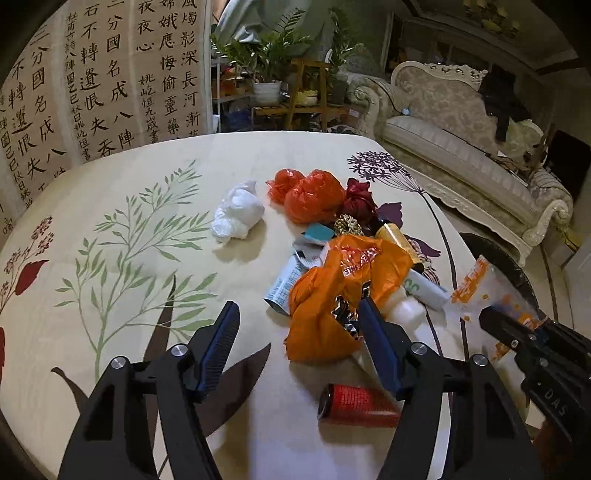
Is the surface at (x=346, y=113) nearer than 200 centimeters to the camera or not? yep
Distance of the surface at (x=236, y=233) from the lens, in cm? 18.3
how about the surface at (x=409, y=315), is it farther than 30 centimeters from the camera nope
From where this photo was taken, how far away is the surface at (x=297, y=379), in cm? 12.1
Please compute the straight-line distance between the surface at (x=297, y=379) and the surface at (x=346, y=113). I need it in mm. 1402
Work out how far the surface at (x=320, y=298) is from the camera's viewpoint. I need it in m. 0.110
